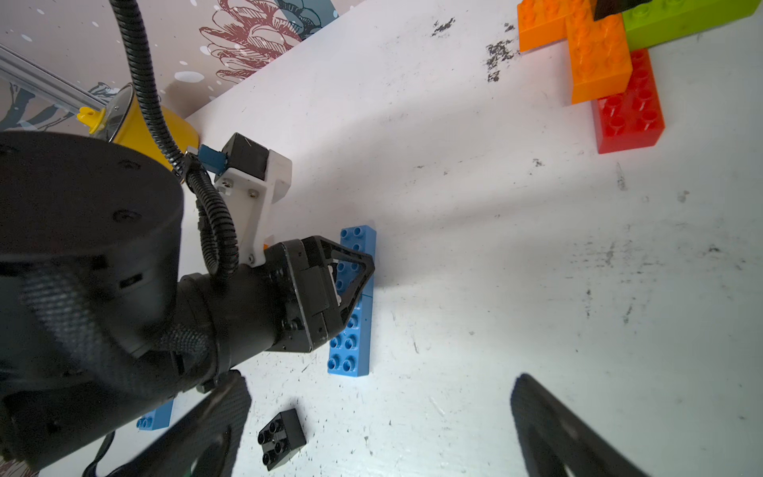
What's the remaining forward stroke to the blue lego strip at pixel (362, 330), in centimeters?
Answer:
11.3
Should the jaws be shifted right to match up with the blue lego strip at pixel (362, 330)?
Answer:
No.
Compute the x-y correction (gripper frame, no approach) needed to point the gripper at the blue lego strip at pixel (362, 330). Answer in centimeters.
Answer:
left 1.7; down 8.7
